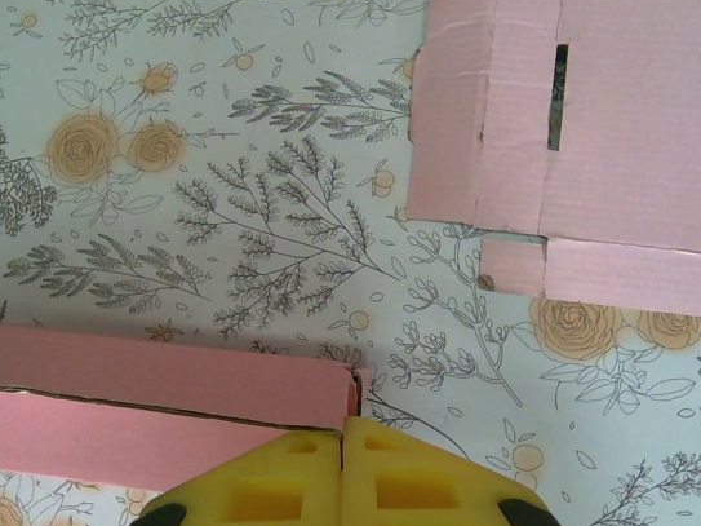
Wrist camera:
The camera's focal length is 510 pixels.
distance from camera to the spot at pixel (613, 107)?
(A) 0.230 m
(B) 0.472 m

A

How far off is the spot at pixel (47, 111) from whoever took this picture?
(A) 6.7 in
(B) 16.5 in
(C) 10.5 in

C

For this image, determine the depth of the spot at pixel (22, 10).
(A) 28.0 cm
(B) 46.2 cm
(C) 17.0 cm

A

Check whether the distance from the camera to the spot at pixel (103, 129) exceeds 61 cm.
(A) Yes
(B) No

B

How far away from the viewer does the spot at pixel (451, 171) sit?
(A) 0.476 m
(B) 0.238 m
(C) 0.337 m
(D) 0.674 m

B

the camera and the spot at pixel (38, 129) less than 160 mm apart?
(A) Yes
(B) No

B

